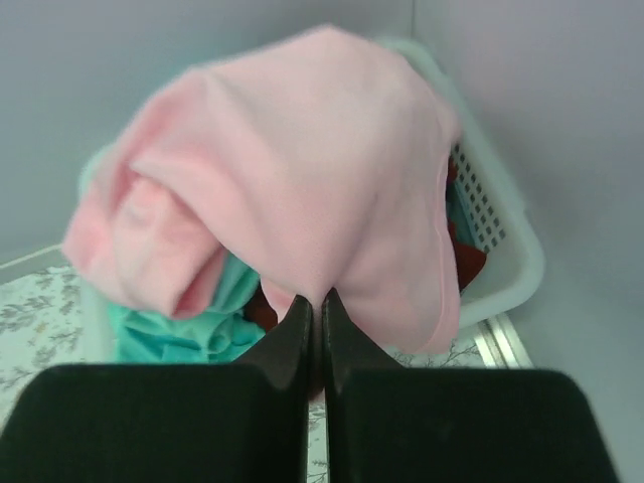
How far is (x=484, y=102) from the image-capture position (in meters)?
0.291

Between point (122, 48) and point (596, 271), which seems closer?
point (596, 271)

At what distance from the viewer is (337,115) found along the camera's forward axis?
0.571 ft

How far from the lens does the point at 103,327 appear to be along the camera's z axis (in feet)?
1.029

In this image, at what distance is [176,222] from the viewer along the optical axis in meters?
0.221

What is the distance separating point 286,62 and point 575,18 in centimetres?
13.8

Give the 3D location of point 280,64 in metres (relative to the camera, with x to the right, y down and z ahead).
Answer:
(-0.021, -0.092, 0.200)

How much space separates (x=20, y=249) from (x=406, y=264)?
526mm

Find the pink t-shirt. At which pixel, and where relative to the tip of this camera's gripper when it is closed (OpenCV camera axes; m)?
(303, 171), offset (-0.006, -0.048, 0.004)

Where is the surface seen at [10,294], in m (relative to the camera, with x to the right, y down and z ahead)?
(-0.370, 0.057, 0.464)

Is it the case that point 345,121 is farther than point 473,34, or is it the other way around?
point 473,34

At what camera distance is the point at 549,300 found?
0.296 m

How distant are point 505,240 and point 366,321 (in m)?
0.183

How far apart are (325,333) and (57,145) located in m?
0.379

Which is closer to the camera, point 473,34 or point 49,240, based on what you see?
point 473,34

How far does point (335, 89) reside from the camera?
0.606ft

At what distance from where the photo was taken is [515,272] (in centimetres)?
27.6

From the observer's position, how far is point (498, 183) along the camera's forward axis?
11.44 inches
